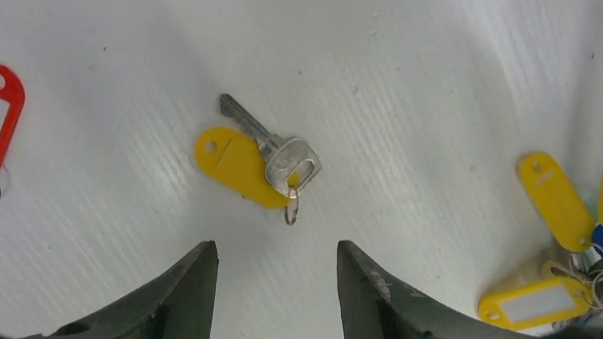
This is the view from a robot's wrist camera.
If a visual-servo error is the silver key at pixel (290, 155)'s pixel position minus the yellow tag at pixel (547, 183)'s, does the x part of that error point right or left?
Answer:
Left
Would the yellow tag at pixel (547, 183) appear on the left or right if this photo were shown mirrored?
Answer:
Left
